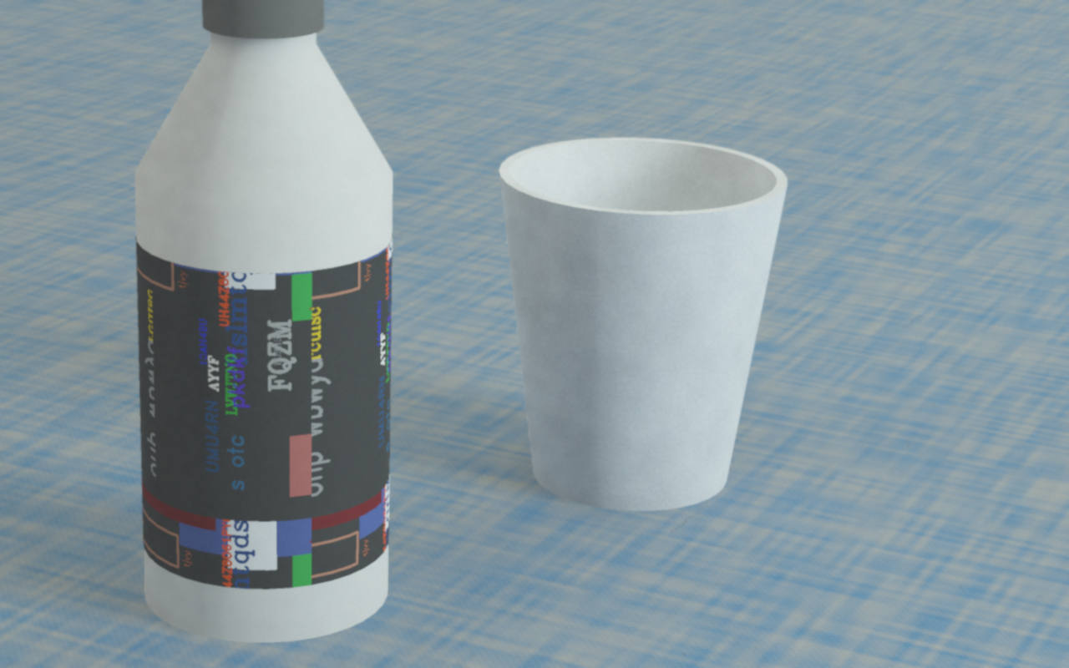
How much distance separates the camera from the bottle at (264, 340)? Answer in centimeters.
Its depth is about 61.3 centimeters.

How much distance separates the camera from the point at (955, 251)? Answer in centimeters.
Its depth is about 98.5 centimeters.

How much distance separates the camera from the point at (391, 195)? Answer in centimeters.
Its depth is about 63.2 centimeters.

How much distance separates the camera from the cup at (637, 311)? Answer in centimeters.
Its depth is about 70.0 centimeters.

How much distance separates the camera from the point at (313, 78)? Answer in centimeters.
Its depth is about 61.5 centimeters.

How much distance separates the camera from the point at (220, 470)? Answer in centimeters.
Its depth is about 62.6 centimeters.

